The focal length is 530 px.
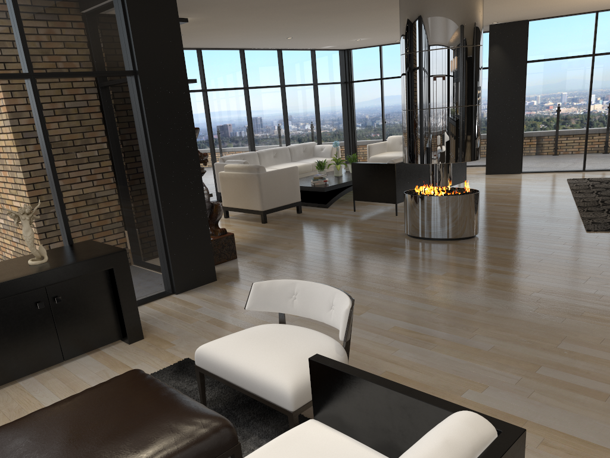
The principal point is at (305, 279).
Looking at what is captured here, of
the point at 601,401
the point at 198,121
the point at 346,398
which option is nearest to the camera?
the point at 346,398

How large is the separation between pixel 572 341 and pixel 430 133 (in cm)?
308

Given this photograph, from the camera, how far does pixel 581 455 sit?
2452 millimetres

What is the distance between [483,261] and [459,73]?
2008mm

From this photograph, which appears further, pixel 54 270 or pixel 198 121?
pixel 198 121

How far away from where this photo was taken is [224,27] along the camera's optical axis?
7276mm

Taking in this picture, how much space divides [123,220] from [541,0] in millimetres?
6564

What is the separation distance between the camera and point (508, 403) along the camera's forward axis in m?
2.91

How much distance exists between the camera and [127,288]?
13.1ft

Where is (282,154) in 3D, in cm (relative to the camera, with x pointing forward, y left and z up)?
(1071, 45, 255)

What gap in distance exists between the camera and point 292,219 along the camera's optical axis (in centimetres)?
804

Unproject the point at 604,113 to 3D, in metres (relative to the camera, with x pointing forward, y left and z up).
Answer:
(9.50, -5.42, 3.00)

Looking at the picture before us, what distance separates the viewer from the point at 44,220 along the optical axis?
4239 millimetres

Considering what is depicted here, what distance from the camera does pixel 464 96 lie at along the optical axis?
5606 mm

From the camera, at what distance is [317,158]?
11.1 meters

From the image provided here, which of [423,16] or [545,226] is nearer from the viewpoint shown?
[423,16]

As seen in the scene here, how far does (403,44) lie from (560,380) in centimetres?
418

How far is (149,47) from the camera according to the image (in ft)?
14.8

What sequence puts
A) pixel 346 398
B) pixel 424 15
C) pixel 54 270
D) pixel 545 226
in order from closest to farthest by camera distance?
pixel 346 398 < pixel 54 270 < pixel 424 15 < pixel 545 226

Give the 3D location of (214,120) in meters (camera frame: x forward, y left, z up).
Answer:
(9.87, 1.69, 2.98)

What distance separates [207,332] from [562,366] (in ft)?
8.36

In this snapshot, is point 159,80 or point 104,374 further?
point 159,80

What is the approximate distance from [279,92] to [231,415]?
9.13 m
